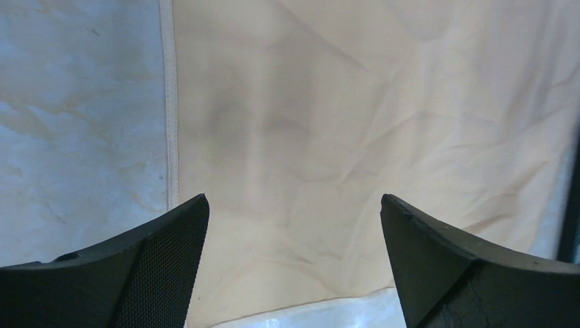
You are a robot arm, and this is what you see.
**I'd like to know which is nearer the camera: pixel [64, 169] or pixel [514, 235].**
Pretty sure it's pixel [64, 169].

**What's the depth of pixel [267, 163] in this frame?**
I'd say 23.9 cm.

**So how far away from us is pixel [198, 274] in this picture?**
Estimated at 24.3 cm.

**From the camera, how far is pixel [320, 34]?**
Approximately 22.7 cm.

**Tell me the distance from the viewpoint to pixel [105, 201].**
Close to 20.3 cm.

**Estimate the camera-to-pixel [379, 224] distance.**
Roughly 30.2 cm.

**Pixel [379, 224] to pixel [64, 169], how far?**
About 26.7 cm apart.

